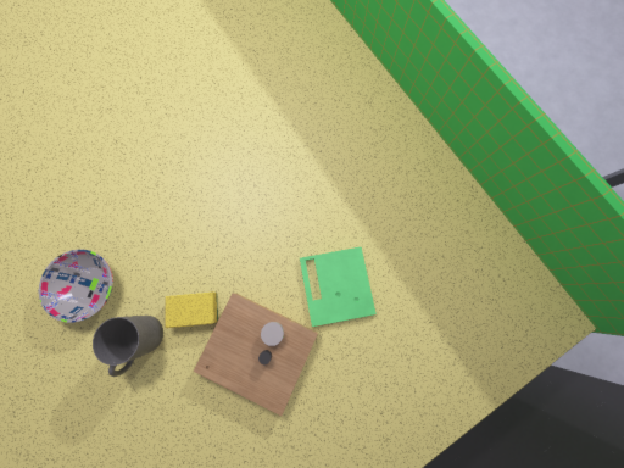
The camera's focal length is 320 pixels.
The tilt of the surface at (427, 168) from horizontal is 0°.
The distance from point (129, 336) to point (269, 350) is 0.280 meters.
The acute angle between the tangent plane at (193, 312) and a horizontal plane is 0°.
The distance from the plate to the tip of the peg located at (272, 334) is 0.022 meters.
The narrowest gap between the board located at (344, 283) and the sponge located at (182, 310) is 0.176 meters.
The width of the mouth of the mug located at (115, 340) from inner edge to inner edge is 0.075 meters.
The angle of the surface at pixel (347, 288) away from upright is 90°.
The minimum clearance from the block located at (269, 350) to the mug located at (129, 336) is 0.088 meters.
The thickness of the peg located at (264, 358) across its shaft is 0.022 meters.
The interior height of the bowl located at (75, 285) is 0.039 meters.
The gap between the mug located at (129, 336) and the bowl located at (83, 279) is 0.046 meters.
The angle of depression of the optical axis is 79°.
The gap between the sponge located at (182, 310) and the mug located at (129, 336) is 0.017 meters.
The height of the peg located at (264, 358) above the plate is 0.021 meters.
